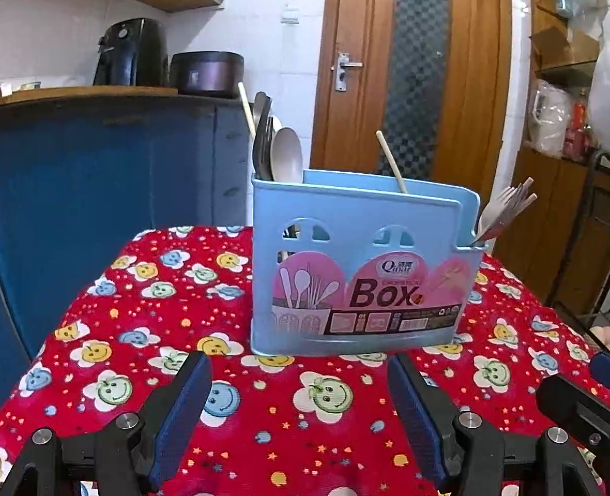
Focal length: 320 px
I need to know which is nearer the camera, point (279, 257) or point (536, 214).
Point (279, 257)
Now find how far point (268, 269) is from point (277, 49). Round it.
141cm
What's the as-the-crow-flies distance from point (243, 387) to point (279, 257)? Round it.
9cm
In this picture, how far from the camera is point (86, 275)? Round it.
55cm
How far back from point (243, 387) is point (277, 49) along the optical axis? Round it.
108cm
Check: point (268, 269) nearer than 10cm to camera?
Nope
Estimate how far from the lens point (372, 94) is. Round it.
127cm
